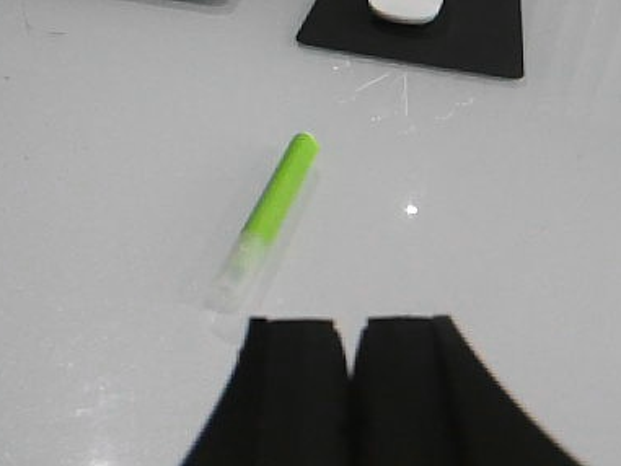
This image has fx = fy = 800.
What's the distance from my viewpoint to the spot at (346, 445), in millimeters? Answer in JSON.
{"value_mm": 93}
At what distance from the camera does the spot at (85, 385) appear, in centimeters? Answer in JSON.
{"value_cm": 30.9}
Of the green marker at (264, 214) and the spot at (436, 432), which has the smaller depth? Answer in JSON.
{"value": "spot at (436, 432)"}
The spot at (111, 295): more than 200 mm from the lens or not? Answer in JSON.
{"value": true}
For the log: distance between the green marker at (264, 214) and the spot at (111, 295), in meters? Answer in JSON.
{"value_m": 0.081}
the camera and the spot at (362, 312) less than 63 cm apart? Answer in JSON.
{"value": true}
